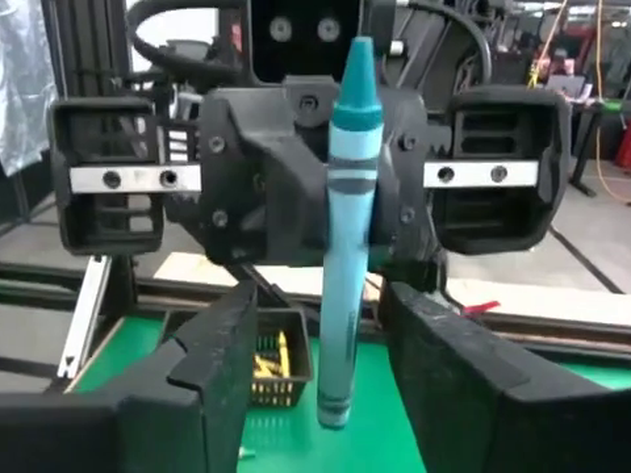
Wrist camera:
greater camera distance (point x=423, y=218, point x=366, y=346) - point x=366, y=346
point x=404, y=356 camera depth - 9.6 centimeters
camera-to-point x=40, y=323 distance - 52.0 centimeters
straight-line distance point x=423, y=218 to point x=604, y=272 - 293.2 centimeters
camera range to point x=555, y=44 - 351.2 centimeters
